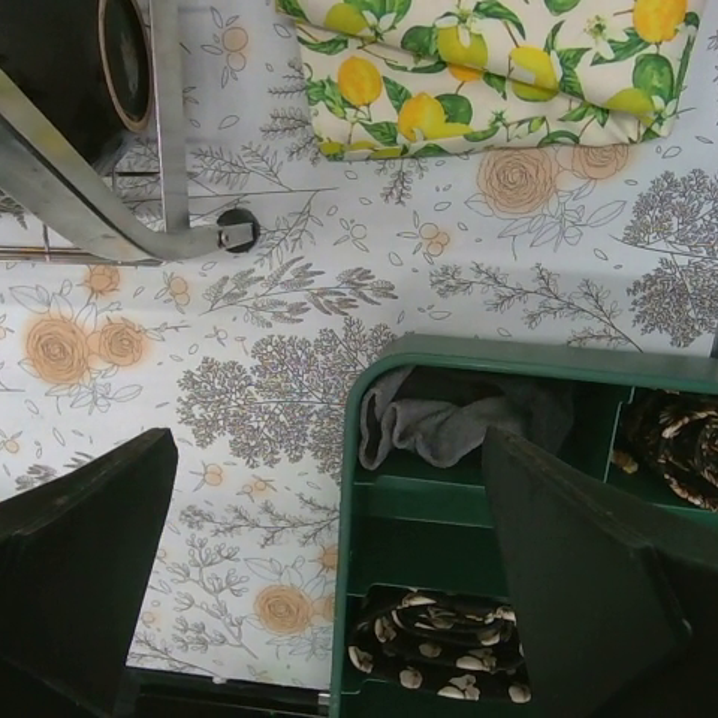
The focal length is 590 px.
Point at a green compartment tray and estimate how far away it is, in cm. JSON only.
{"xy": [416, 516], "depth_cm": 35.2}
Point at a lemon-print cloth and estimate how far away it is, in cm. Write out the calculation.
Pixel: (413, 78)
Edges: (308, 80), (684, 80)
Size in pixels = 684 - 308 = 376 px
Actual size ≈ 16.5 cm
Depth = focal length · actual size / size in pixels = 590 · 16.5 / 376 = 25.9 cm
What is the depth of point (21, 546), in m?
0.077
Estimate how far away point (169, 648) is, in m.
0.411
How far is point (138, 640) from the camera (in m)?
0.412
